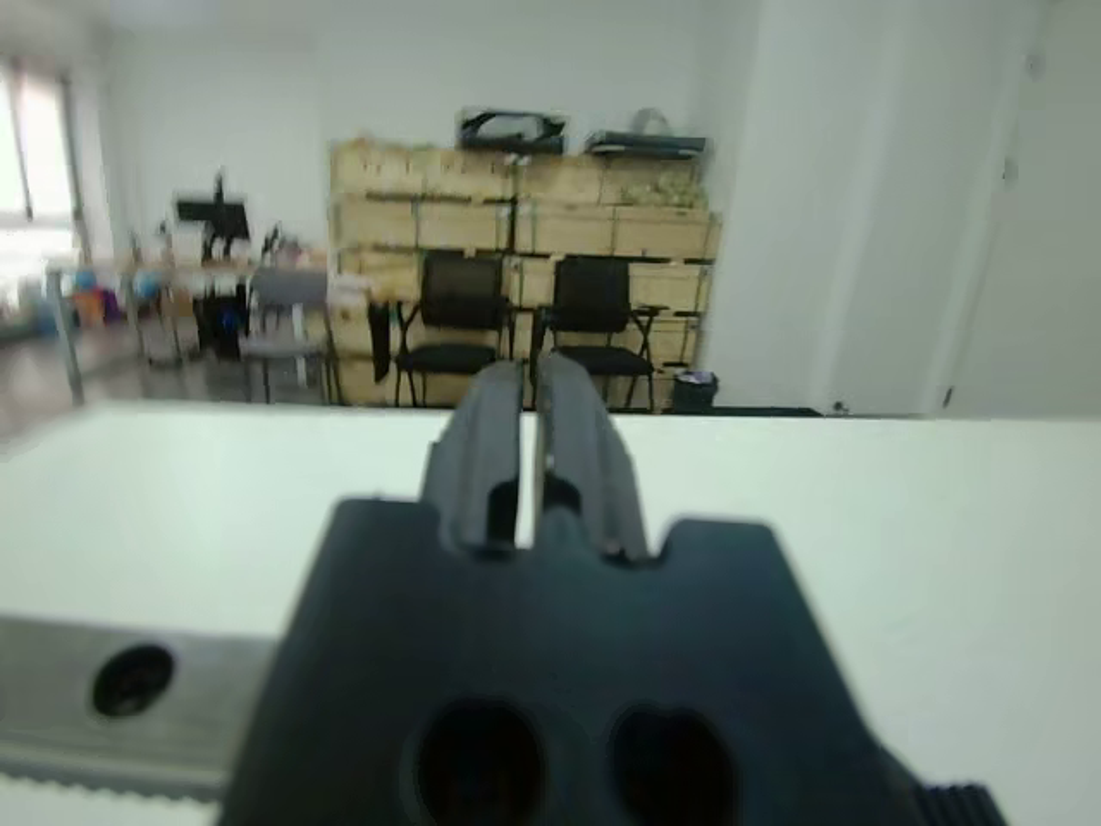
Q: How long would the box near (547, 228) be if I held it up to a ruler (meters)? Roughly is fine.
A: 0.5m.
Q: Would the box near (547, 228) make it through a 0.5m-wide passage?
A: Yes.
